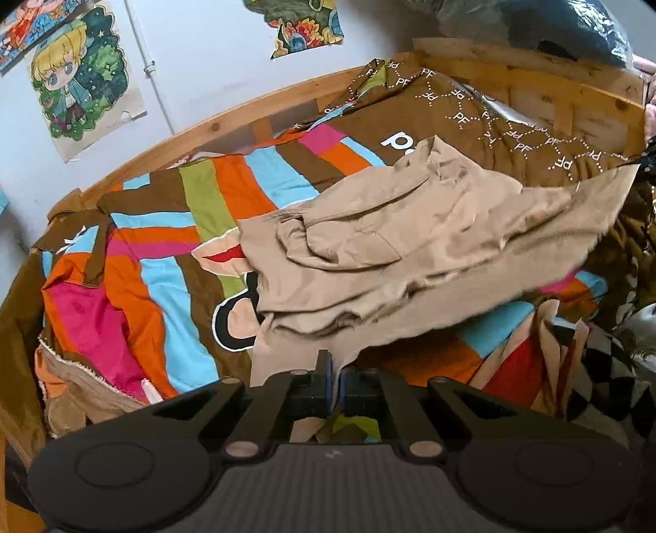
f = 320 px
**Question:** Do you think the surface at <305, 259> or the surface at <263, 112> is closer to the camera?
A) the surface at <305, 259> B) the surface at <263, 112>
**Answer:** A

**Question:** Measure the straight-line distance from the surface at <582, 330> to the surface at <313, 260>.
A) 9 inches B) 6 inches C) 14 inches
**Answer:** C

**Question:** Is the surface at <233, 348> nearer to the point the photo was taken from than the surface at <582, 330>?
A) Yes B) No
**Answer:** B

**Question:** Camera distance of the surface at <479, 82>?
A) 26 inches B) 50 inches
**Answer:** A

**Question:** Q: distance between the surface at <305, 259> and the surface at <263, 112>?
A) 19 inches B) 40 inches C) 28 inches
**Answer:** A

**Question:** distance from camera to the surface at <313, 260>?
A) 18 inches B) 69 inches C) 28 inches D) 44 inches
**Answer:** A

